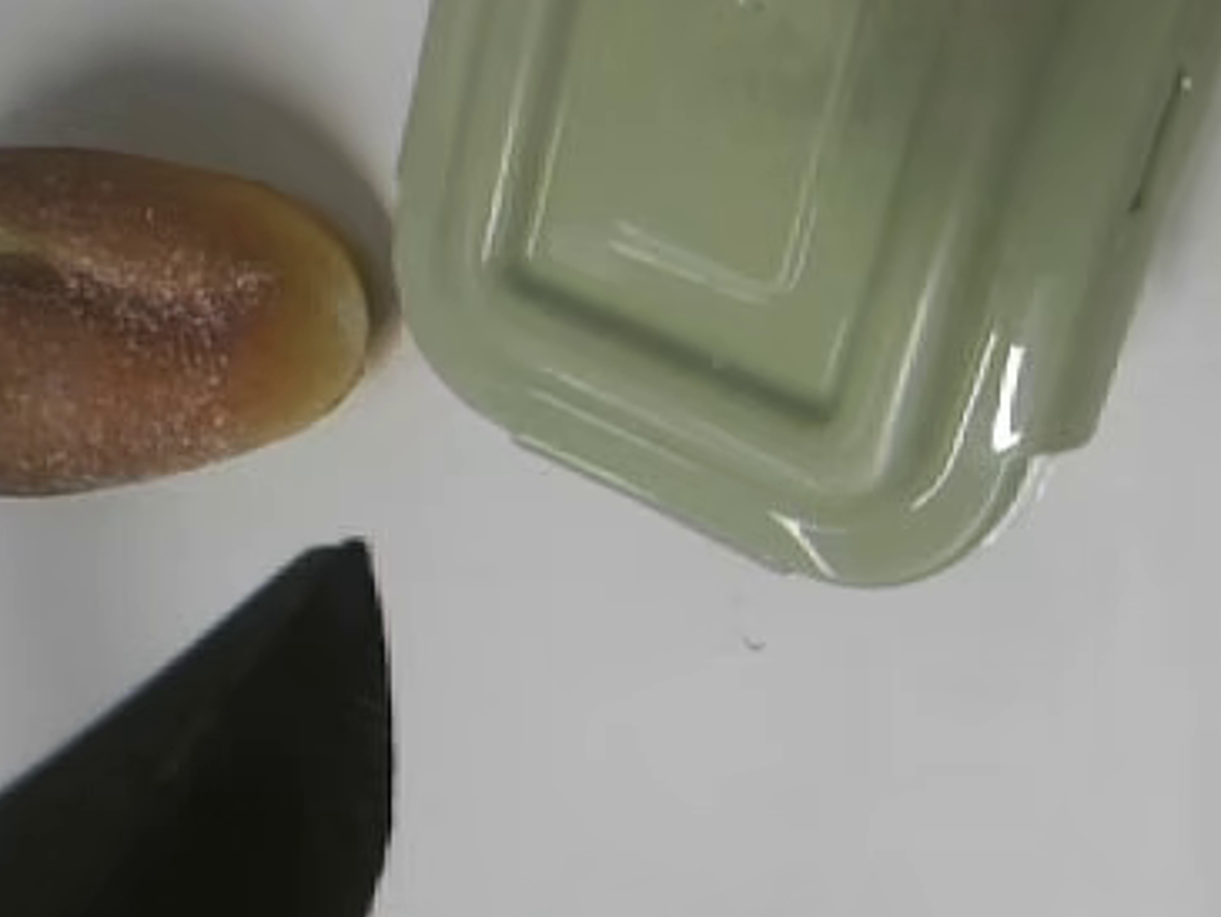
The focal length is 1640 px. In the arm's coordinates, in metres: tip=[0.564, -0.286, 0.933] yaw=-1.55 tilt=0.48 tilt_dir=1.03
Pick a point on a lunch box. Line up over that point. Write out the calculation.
Lunch box: pixel (837, 35)
Going straight down, the gripper lands at: (1086, 393)
Gap right in the picture ≈ -0.030 m
Gap up in the picture ≈ 0.044 m
Picture right, in the arm's axes = (cos(yaw), sin(yaw)) = (cos(-1.55), sin(-1.55)) = (0.021, -1.000)
Picture up, in the arm's axes = (-sin(yaw), cos(yaw)) = (1.000, 0.021)
Move = gap right × picture right + gap up × picture up = -0.030 × (0.021, -1.000) + 0.044 × (1.000, 0.021) = (0.043, 0.031) m
Goal = tip + move = (0.564, -0.286) + (0.043, 0.031) = (0.607, -0.255) m
Distance to move = √(0.043² + 0.031²) = 0.053 m
Lined up before moving (within 0.02 m)? 0.053 ≥ 0.02, so no
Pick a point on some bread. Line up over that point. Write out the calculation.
Bread: pixel (68, 319)
Going straight down, the gripper lands at: (1086, 393)
Gap right in the picture ≈ -0.172 m
Gap up in the picture ≈ -0.004 m
Picture right, in the arm's axes = (cos(yaw), sin(yaw)) = (cos(-1.55), sin(-1.55)) = (0.021, -1.000)
Picture up, in the arm's axes = (-sin(yaw), cos(yaw)) = (1.000, 0.021)
Move = gap right × picture right + gap up × picture up = -0.172 × (0.021, -1.000) + (-0.004) × (1.000, 0.021) = (-0.008, 0.172) m
Goal = tip + move = (0.564, -0.286) + (-0.008, 0.172) = (0.556, -0.114) m
Distance to move = √((-0.008)² + 0.172²) = 0.172 m
Lined up before moving (within 0.02 m)? 0.172 ≥ 0.02, so no
